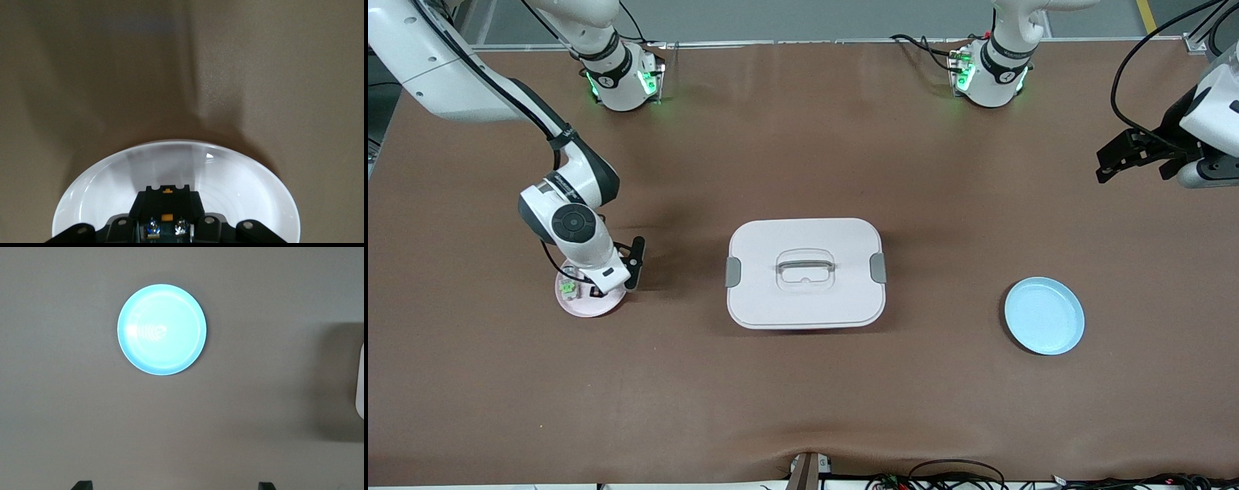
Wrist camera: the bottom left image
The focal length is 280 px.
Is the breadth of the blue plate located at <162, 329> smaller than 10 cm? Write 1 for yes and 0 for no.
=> 0
